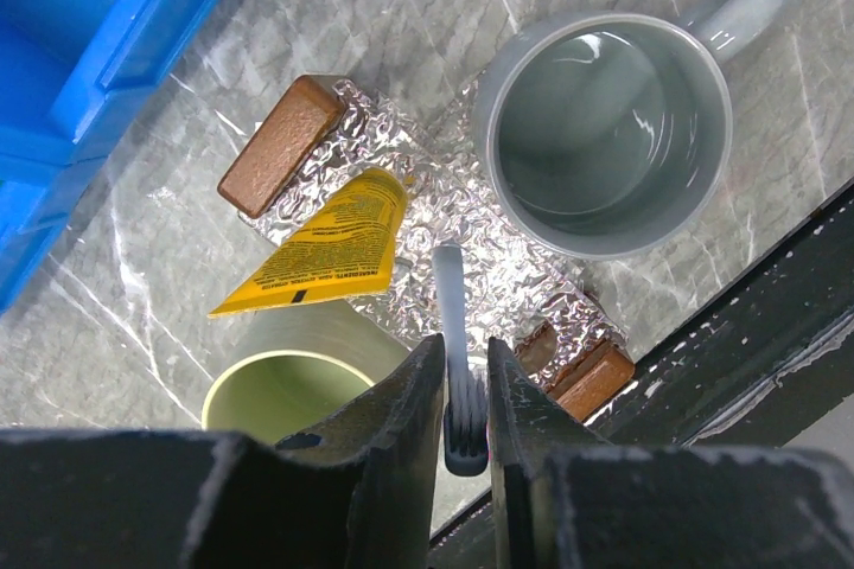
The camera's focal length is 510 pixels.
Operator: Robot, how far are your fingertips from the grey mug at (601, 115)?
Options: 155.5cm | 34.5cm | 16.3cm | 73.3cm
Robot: 16.3cm
